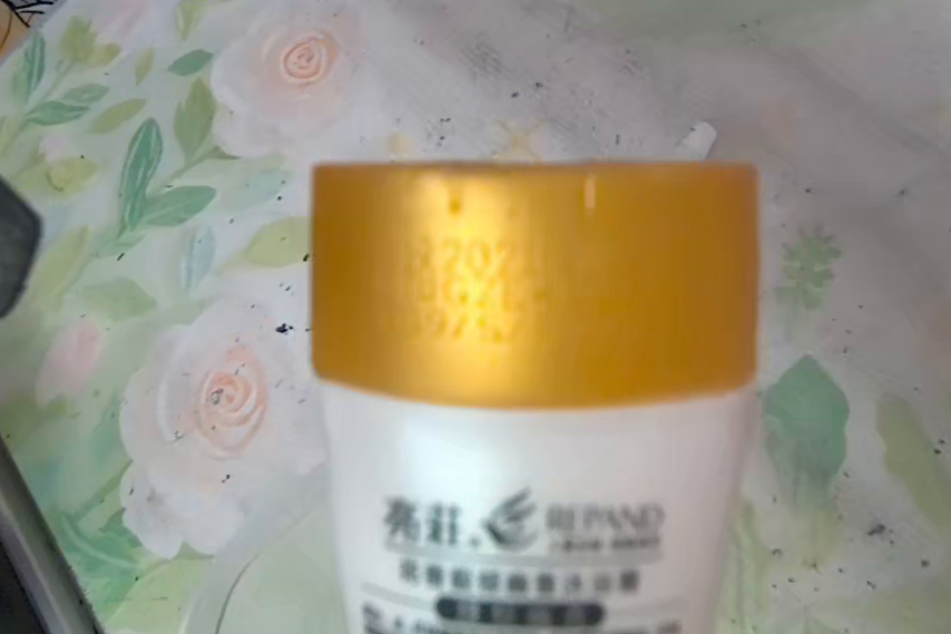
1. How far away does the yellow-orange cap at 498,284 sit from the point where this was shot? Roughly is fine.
0.06 m
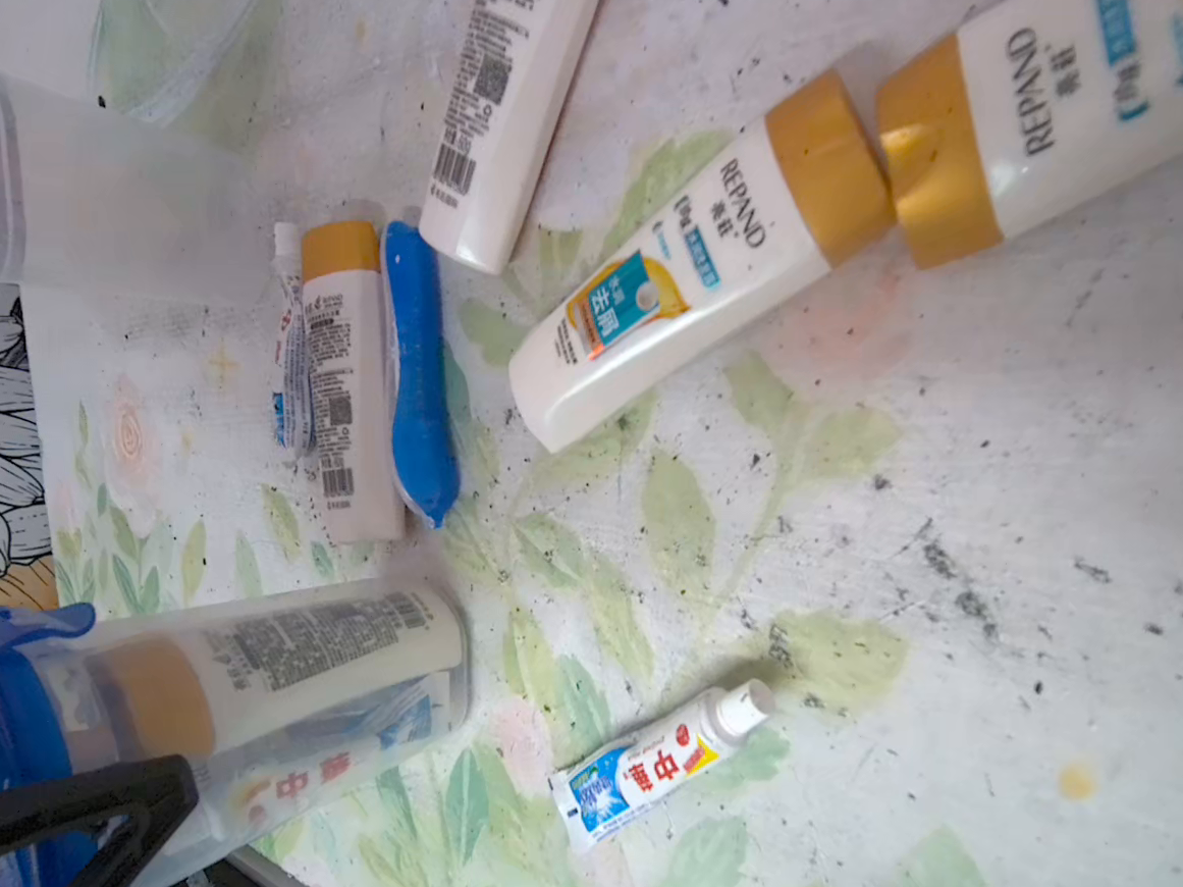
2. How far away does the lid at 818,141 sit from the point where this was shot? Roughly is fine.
0.16 m
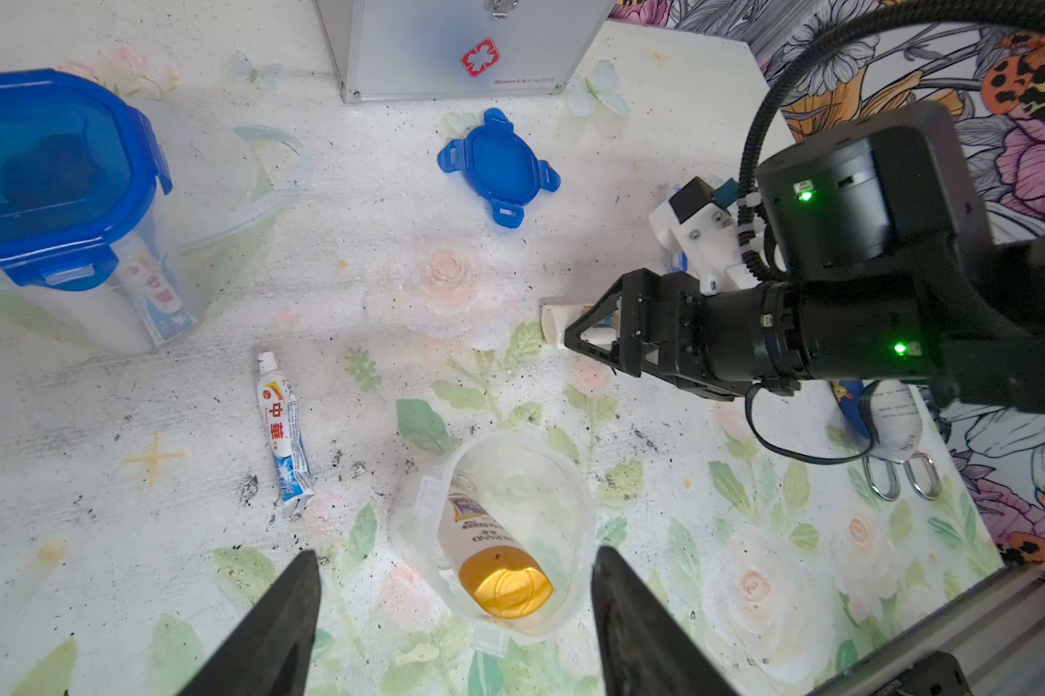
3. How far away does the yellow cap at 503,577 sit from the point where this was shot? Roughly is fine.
0.20 m
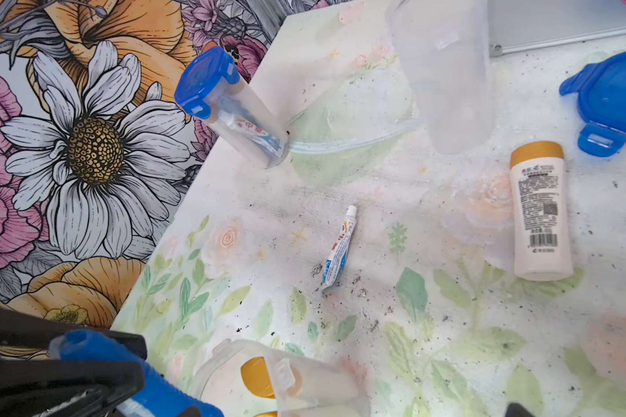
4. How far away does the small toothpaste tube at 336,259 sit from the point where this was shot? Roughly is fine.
0.34 m
